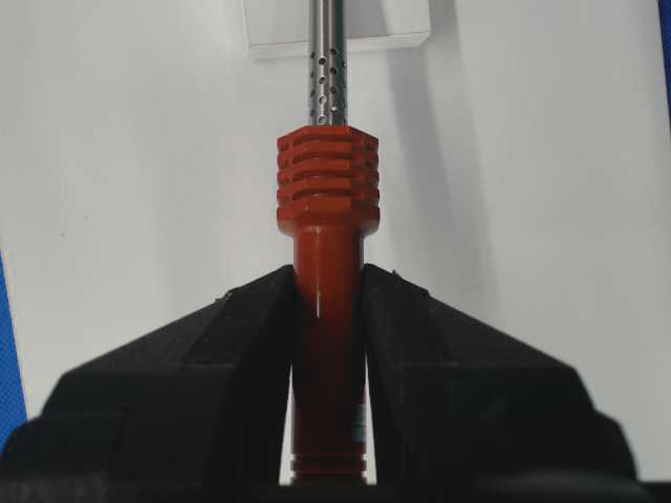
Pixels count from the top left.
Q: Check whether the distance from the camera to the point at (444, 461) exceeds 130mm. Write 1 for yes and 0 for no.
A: 0
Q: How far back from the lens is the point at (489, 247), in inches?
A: About 8.8in
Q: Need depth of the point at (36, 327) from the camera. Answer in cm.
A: About 20.9cm
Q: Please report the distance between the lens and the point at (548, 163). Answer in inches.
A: About 8.9in
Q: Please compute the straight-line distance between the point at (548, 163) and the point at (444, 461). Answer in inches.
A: About 7.0in
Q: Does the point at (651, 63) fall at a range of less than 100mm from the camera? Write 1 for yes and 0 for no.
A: 0
